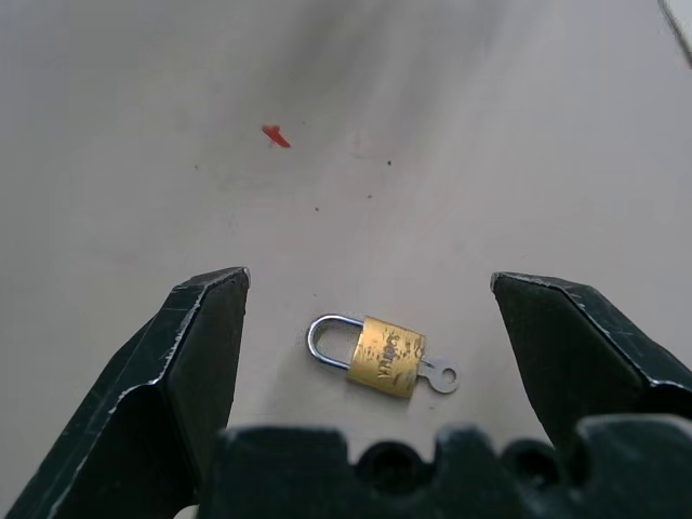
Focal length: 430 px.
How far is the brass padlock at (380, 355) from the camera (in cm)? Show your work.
True size: about 5.5 cm
Opposite edges: (308, 331), (456, 381)
Size in the image = sqrt((456 - 308)^2 + (381 - 331)^2) = 156 px
Depth = focal length * true size / size in the image = 430 * 5.5 / 156 = 15.2 cm
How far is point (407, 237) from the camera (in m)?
0.172
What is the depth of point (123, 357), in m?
0.062
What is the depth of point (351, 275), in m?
0.163
